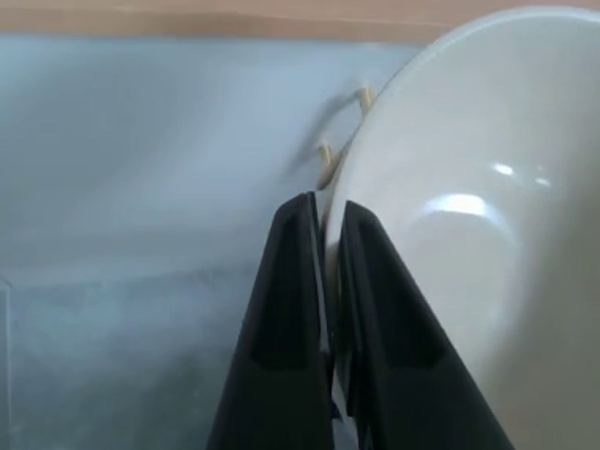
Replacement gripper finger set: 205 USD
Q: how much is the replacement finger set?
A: The replacement gripper finger set costs 205 USD.
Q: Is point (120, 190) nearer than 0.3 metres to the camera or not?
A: no
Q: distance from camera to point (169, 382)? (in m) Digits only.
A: 0.886
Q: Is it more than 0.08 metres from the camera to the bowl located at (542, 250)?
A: yes
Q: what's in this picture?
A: A dark two-fingered gripper is at the rim of a glossy off-white bowl, with a pale bluish-grey surface behind it.
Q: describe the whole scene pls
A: Two black gripper fingers come up from the bottom of the frame and straddle the rim of a shiny off-white bowl on the right. Two small tan peg-like pieces stick out beside the rim, just beyond the fingertips. The background is a pale bluish-grey surface with a greyer area at lower left and a tan strip along the top edge.
